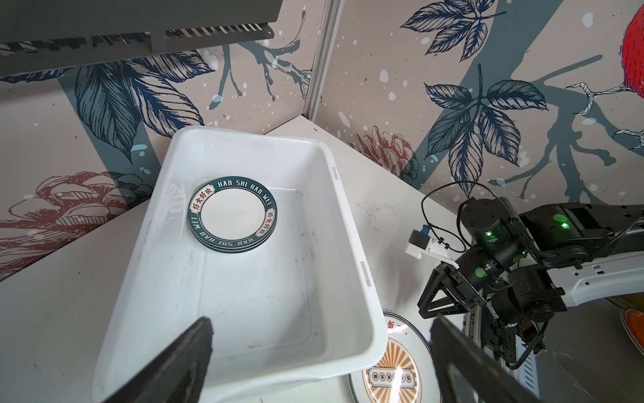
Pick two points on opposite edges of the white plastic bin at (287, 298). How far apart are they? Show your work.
True size ≈ 31.6 cm
Edge pixels: (129, 263), (368, 266)
Apparent size = √((368 - 129)² + (266 - 263)²) = 239 px
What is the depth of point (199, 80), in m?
0.48
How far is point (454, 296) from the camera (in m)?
0.39
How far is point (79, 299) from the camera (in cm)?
35.6
